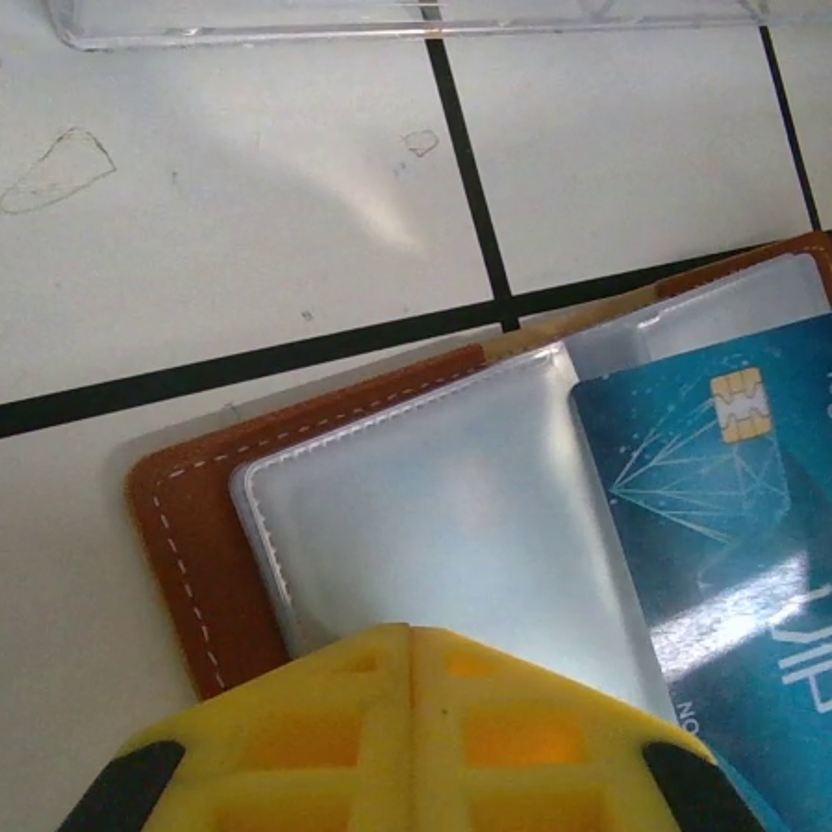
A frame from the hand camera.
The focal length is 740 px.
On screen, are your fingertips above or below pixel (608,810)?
above
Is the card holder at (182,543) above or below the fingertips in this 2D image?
above
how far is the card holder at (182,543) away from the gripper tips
3.2 cm
